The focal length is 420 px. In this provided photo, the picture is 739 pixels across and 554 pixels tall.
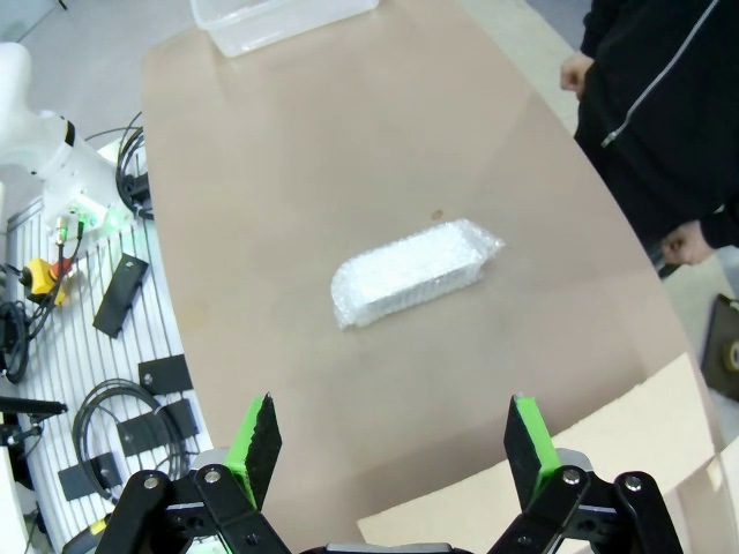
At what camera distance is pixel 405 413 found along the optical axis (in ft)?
1.457

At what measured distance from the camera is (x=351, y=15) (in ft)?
2.070

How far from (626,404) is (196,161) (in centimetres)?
62.0

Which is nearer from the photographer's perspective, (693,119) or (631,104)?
(693,119)

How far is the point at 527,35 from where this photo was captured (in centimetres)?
176.4

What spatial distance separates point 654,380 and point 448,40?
583 millimetres

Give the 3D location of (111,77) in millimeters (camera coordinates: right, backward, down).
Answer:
(-1503, -1891, -1212)

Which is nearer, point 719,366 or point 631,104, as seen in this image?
point 631,104

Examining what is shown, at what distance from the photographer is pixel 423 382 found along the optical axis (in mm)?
452

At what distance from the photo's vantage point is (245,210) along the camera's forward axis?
0.535 meters

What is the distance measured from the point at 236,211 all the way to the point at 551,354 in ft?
1.429

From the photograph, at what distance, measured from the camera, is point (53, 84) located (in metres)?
1.967

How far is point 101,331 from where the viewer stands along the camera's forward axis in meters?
0.639

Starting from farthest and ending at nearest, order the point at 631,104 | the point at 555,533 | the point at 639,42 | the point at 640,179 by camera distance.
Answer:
the point at 640,179, the point at 631,104, the point at 639,42, the point at 555,533

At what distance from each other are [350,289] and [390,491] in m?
0.225

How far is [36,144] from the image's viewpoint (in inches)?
19.76

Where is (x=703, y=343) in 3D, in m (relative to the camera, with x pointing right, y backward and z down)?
(1.374, -1.325, 0.235)

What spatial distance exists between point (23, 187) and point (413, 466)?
7.800 feet

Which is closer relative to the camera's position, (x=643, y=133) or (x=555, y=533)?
(x=555, y=533)

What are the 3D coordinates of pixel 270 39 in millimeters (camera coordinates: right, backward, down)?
(-170, -620, -423)

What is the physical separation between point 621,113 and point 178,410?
0.830m

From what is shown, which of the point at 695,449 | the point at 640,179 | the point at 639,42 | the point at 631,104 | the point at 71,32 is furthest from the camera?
the point at 71,32

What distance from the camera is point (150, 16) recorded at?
2046 mm
